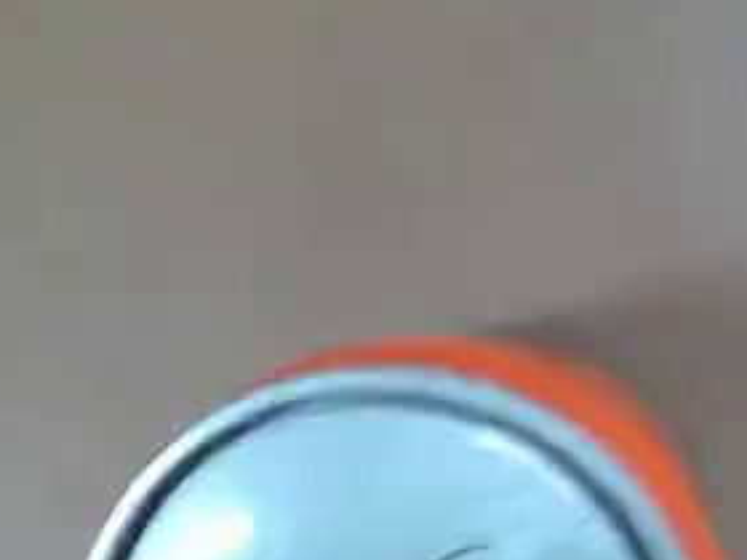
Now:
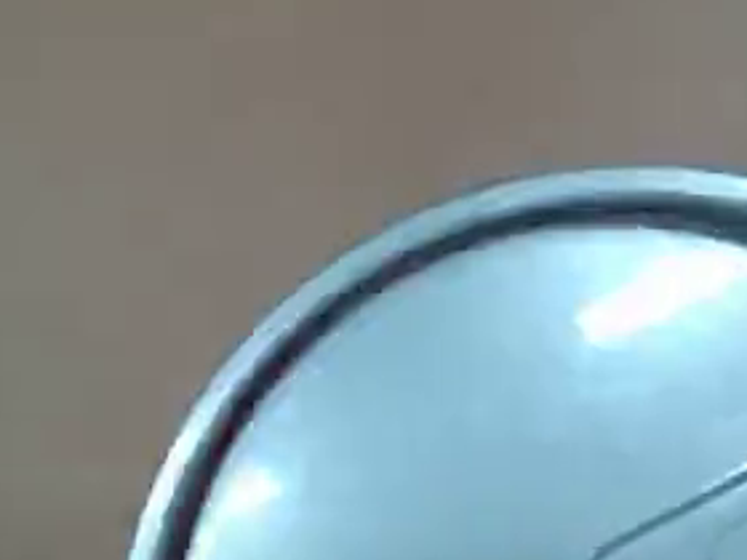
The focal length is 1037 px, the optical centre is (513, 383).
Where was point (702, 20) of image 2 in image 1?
[554, 154]
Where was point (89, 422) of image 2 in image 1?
[84, 481]
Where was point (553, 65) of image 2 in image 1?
[437, 193]
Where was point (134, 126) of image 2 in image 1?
[112, 247]
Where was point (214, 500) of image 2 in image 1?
out of view
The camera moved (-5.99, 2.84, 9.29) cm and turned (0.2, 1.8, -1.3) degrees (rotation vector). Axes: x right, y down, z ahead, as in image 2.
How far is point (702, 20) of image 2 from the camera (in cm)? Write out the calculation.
Same point in image 1: (554, 154)
Lens distortion: small
With the camera's turn undone = (554, 154) rotated by (-0.2, -1.8, 1.3) degrees = (527, 159)
Parallax in x = 527 - 702 = -175 px
Pixels from centre = 527 - 513 = 14 px
Depth = (focal length * move right - pixels from centre * move ahead) / parallax = (1037 * (-5.99) - 14 * 9.29) / (-175) = (-6211.63 - 130.06) / (-175) = -6341.69 / (-175) = 36.2 cm
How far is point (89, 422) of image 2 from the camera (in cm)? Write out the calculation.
Same point in image 1: (84, 481)
Lens distortion: small
With the camera's turn undone = (84, 481) rotated by (-0.2, -1.8, 1.3) degrees = (43, 476)
Parallax in y = 476 - 422 = 54 px
Pixels from centre = 476 - 383 = 93 px
Depth = (focal length * move down - pixels from centre * move ahead) / parallax = (1037 * 2.84 - 93 * 9.29) / 54 = (2945.08 - 863.97) / 54 = 2081.11 / 54 = 38.5 cm
